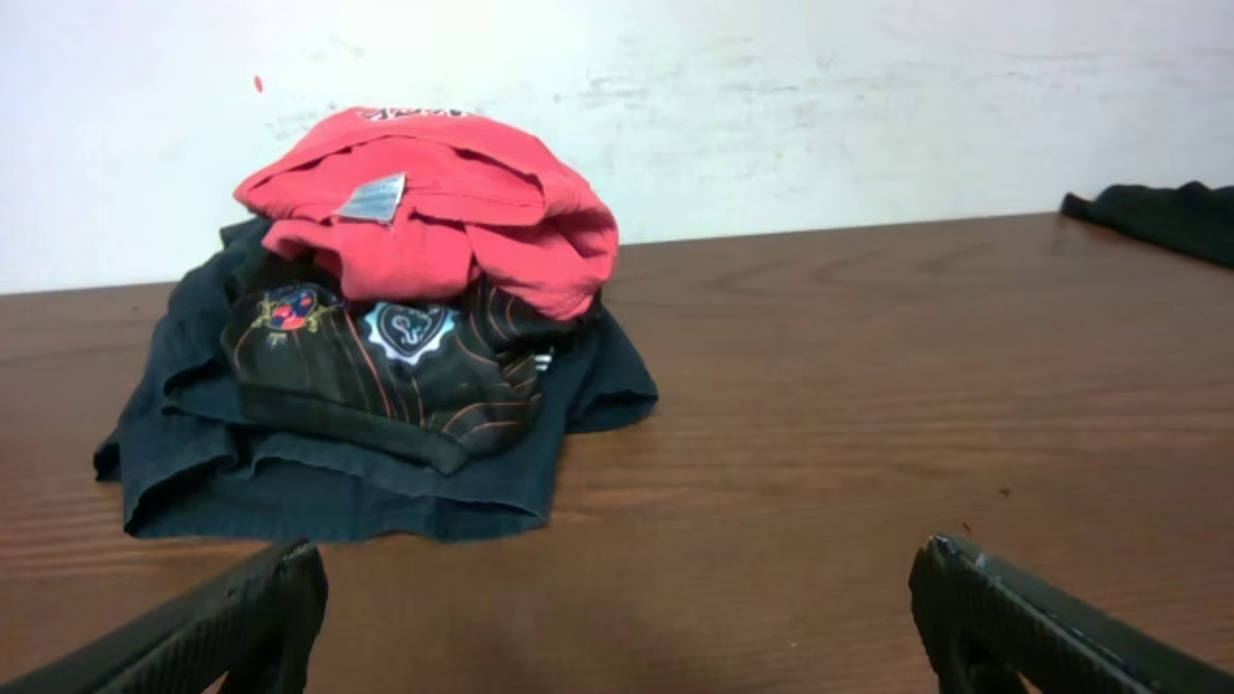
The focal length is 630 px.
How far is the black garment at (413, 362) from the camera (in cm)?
33.3
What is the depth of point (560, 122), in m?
0.55
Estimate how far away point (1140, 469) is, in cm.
34.0
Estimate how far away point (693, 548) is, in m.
0.30
